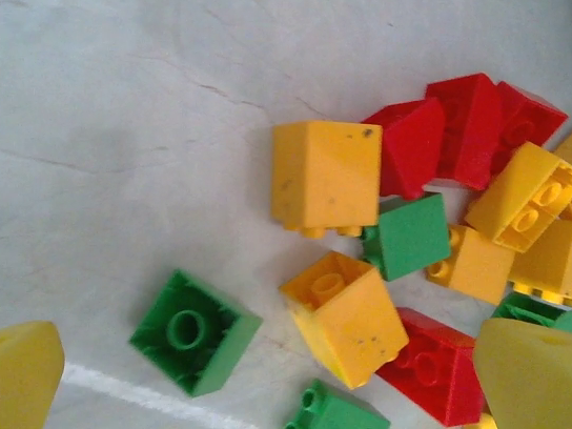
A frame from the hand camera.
### I'd like the distance from the camera to the tilted yellow brick at pixel column 346, row 321. (Unit: inches) Just the number.
6.1

### Lateral offset, tool tip to the tilted yellow brick at pixel column 346, row 321 (inches)? Just the number. Use signs: + is right.
1.2

